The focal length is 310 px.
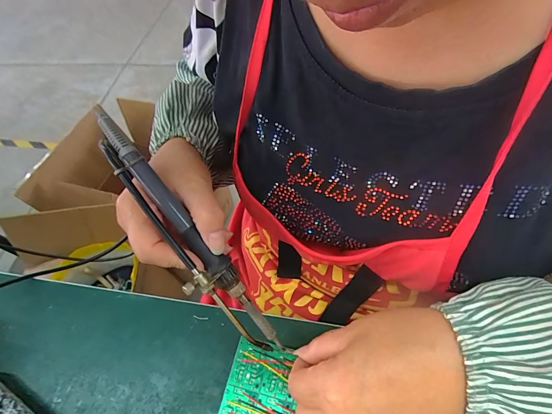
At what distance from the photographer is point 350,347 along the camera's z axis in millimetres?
178

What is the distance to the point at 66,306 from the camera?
332mm

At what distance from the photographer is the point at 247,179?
0.852ft

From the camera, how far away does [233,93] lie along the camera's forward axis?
261 mm

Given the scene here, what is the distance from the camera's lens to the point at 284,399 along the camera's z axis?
228 mm

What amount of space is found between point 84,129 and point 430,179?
3.942 ft

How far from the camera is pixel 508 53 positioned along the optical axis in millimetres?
143

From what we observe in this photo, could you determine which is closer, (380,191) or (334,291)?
(380,191)

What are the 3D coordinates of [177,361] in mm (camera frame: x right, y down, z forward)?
(-92, 144, 288)

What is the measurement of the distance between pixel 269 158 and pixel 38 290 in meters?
0.309

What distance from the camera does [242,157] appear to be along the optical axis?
262 millimetres

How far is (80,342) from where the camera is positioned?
1.015 ft

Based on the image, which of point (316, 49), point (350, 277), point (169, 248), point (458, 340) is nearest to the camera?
point (458, 340)

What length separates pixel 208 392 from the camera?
271 millimetres

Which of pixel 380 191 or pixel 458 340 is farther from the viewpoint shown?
pixel 380 191

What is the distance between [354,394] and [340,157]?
0.143m

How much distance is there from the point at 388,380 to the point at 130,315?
0.260m

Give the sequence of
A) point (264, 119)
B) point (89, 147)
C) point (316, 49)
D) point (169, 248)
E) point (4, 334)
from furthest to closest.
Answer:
point (89, 147)
point (4, 334)
point (264, 119)
point (169, 248)
point (316, 49)

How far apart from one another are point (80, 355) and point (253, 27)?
33.4 cm

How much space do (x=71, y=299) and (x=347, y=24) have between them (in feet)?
1.226

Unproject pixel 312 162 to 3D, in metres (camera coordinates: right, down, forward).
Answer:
(0.027, -0.033, 0.228)

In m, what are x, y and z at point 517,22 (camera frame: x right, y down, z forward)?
(0.108, -0.083, 0.138)

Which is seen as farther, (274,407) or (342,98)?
(274,407)
